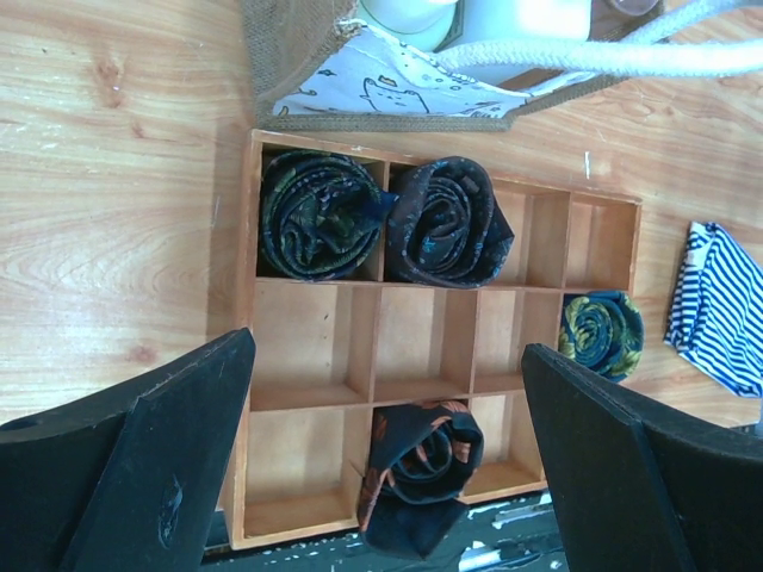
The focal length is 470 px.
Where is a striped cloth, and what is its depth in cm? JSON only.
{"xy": [717, 316], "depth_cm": 52.6}
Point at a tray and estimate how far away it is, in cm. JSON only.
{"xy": [351, 346], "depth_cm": 35.3}
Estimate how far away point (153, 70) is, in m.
0.287
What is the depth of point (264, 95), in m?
0.278
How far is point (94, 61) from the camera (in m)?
0.273
